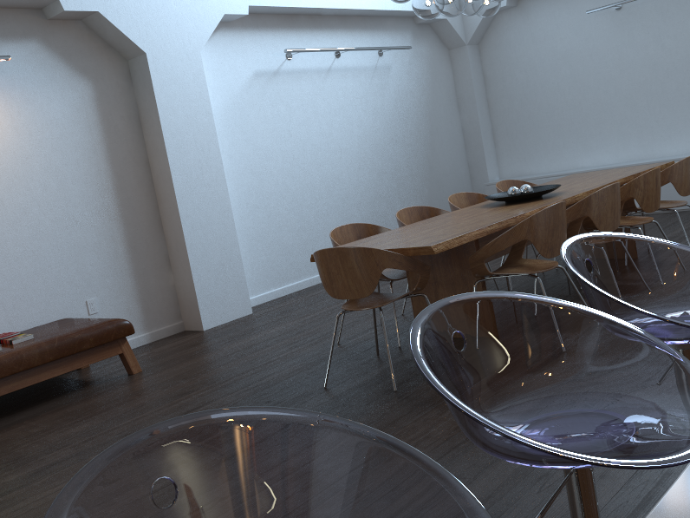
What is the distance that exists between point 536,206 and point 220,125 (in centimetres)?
369

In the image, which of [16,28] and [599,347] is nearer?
[599,347]

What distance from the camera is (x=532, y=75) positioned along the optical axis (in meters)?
10.3

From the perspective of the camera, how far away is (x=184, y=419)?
1.04 metres

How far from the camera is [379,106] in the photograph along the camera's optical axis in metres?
9.54

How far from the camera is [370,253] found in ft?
14.0

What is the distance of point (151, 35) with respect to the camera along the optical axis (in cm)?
682

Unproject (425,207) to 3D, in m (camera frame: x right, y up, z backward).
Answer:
(0.67, 0.42, -6.36)

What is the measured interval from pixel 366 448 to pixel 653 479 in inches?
80.6

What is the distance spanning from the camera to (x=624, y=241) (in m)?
2.00

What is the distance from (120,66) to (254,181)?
1.80 metres

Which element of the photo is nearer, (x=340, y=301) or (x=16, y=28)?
(x=16, y=28)

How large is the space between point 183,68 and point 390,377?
3.91 metres

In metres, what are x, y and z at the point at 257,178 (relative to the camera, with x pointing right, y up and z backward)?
(-0.92, 0.84, -8.04)

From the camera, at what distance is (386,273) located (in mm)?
5569

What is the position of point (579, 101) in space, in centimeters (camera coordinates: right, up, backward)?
(306, 205, -993)

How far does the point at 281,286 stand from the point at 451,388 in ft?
22.7

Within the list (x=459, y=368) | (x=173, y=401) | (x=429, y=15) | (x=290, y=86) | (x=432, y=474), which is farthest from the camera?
(x=290, y=86)

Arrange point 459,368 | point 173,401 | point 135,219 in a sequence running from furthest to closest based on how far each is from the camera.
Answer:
1. point 135,219
2. point 173,401
3. point 459,368

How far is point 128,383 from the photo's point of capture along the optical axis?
18.5 feet

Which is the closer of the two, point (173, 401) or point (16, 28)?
point (173, 401)

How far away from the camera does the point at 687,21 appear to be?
884 cm

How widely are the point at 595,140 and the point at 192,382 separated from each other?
6.72m
